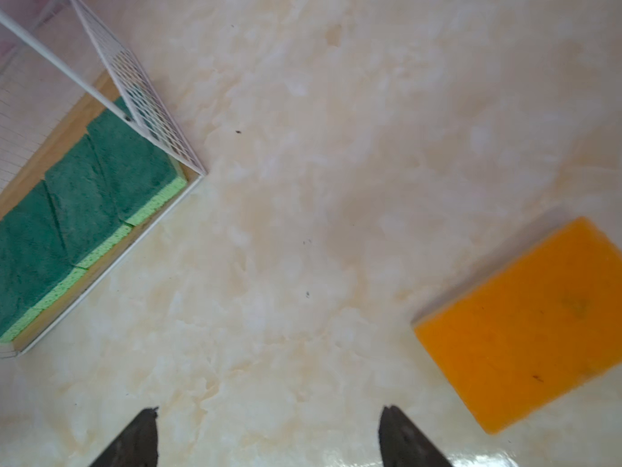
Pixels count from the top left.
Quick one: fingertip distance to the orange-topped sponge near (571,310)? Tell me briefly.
About 0.192 m straight-line.
